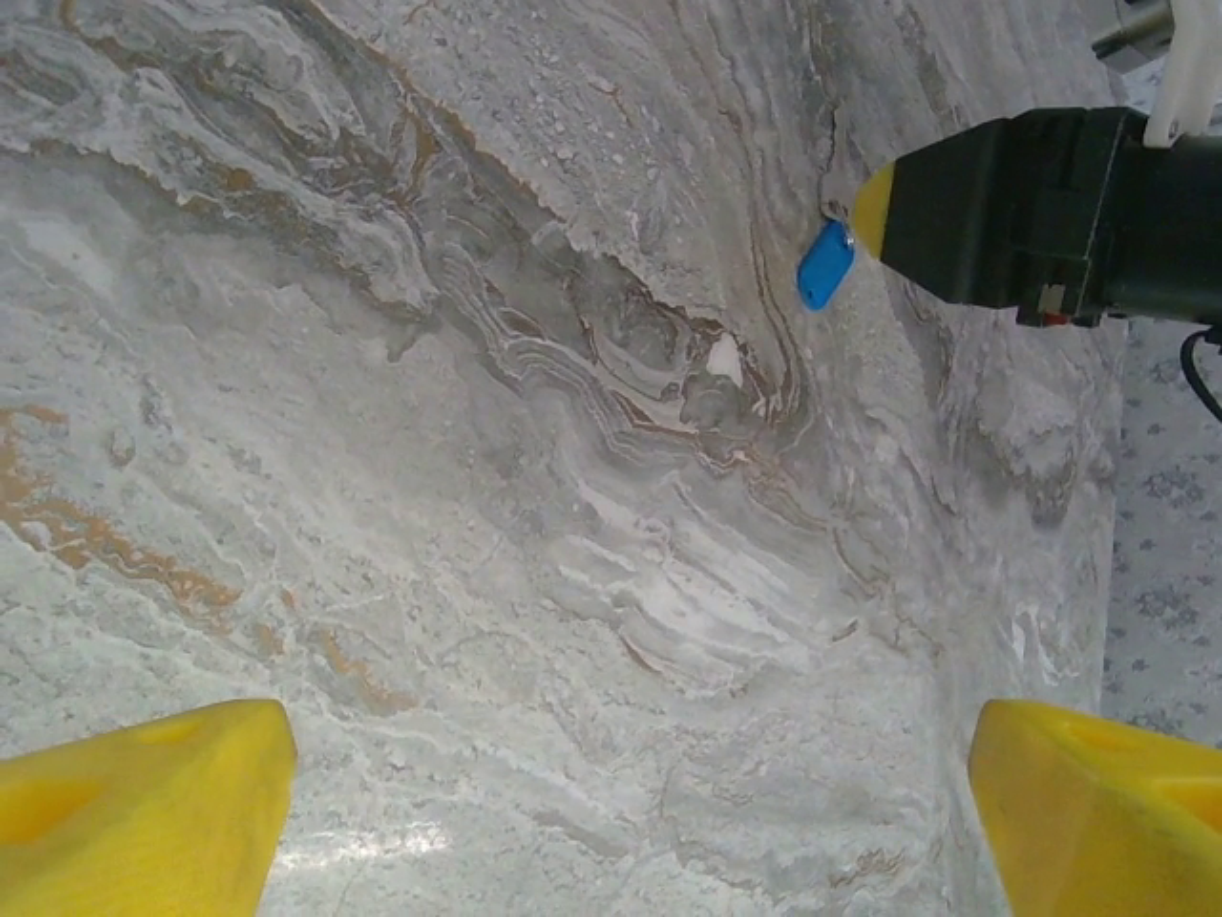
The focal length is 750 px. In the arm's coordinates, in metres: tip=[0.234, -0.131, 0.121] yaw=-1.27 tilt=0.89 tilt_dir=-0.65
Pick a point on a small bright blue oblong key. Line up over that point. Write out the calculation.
Small bright blue oblong key: at (825, 266)
Spot straight below the gripper: (290, 621)
Offset right in the picture ≈ 0.223 m
Offset up in the picture ≈ 0.125 m
Picture right, in the arm's axes = (cos(yaw), sin(yaw)) = (cos(-1.27), sin(-1.27)) = (0.296, -0.955)
Picture up, in the arm's axes = (-sin(yaw), cos(yaw)) = (0.955, 0.296)
Move = offset right × picture right + offset up × picture up = 0.223 × (0.296, -0.955) + 0.125 × (0.955, 0.296) = (0.185, -0.176) m
Goal = tip + move = (0.234, -0.131) + (0.185, -0.176) = (0.419, -0.307) m
Length of the move = √(0.185² + (-0.176)²) = 0.255 m
Lined up before moving (within 0.02 m)? 0.255 ≥ 0.02, so no
